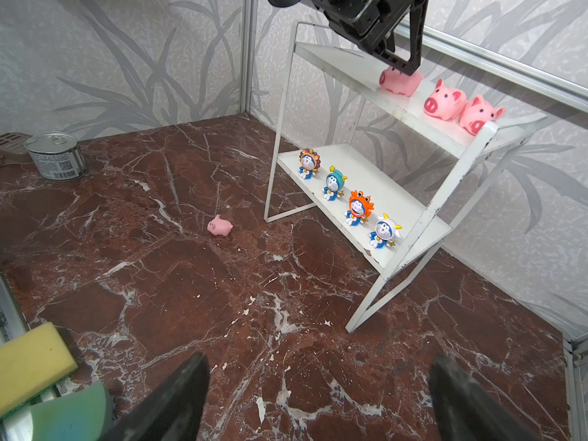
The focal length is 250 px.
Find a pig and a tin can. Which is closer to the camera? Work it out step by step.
Pig: at (446, 101), depth: about 25.7 cm
Tin can: at (54, 150), depth: about 47.8 cm
Comparison: 25.7 < 47.8
Answer: pig
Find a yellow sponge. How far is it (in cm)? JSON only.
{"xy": [46, 357], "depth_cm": 29.7}
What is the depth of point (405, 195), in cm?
48.6
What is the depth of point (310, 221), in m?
0.616
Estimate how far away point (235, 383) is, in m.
0.347
